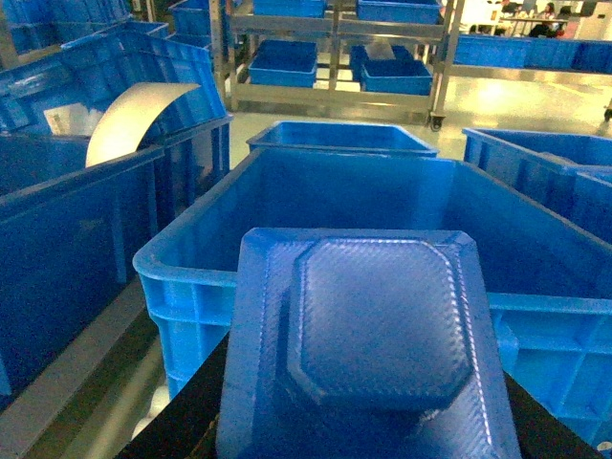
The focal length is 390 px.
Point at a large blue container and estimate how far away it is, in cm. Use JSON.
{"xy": [361, 351], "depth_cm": 6.1}
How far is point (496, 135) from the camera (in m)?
0.987
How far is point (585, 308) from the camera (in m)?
0.195
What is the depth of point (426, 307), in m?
0.065
